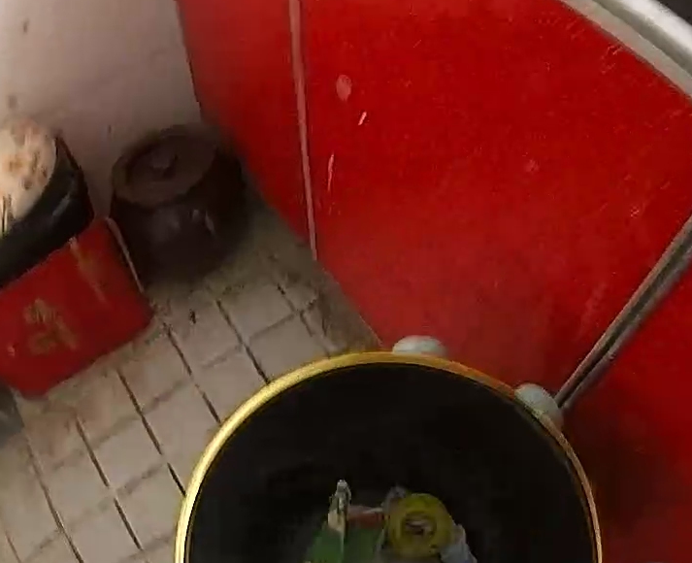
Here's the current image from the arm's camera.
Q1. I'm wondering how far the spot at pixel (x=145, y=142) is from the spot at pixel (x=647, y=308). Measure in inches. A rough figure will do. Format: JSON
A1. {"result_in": 32}

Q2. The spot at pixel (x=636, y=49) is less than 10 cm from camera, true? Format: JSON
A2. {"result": false}

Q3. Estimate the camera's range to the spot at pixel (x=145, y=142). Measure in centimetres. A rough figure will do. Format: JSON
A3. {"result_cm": 92}

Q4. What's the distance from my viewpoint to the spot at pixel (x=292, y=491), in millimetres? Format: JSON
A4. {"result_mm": 466}

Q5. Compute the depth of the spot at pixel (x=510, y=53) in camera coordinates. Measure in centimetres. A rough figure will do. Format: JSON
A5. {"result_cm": 31}

